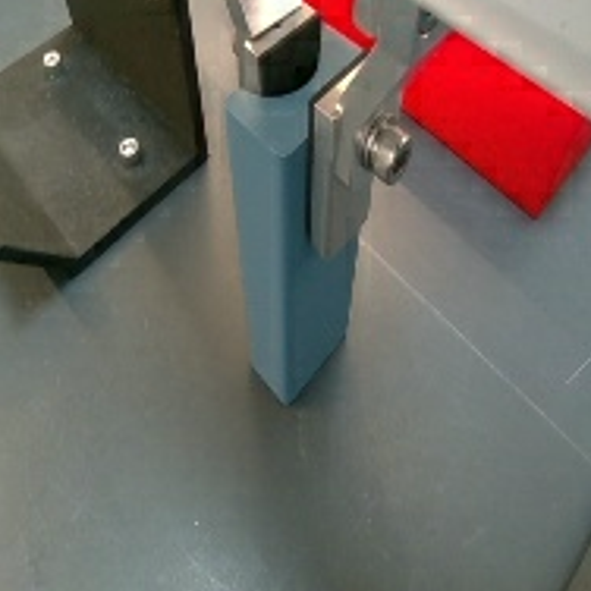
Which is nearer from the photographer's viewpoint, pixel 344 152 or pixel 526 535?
pixel 344 152

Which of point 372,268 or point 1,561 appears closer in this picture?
point 1,561

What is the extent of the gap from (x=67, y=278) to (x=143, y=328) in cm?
4.3

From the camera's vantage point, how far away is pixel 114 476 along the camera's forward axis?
0.185 metres

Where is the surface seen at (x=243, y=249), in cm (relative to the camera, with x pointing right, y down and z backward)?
(-1.8, -1.2, -16.8)

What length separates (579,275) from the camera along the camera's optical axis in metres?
0.228

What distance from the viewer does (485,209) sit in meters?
0.244

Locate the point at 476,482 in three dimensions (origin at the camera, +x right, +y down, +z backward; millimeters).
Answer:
(69, 53, -187)

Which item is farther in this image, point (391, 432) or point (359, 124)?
point (391, 432)

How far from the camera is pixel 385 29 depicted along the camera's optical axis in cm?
10.6

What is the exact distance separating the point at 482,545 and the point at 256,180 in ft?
0.415

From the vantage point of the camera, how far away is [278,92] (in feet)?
0.442

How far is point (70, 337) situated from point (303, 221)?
120 millimetres

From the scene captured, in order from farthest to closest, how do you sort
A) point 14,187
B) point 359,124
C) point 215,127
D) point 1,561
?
point 215,127 > point 14,187 > point 1,561 > point 359,124

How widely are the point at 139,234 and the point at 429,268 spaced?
137 millimetres

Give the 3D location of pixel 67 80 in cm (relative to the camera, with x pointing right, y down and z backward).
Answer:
(-12.7, -9.1, -27.0)

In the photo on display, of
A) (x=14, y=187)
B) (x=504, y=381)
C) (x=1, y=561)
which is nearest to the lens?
(x=1, y=561)

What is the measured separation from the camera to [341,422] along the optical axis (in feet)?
0.643

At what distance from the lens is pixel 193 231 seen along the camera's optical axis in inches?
9.28

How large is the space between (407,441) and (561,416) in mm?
64

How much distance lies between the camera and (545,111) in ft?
0.697

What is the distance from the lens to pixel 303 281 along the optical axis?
16.8 cm
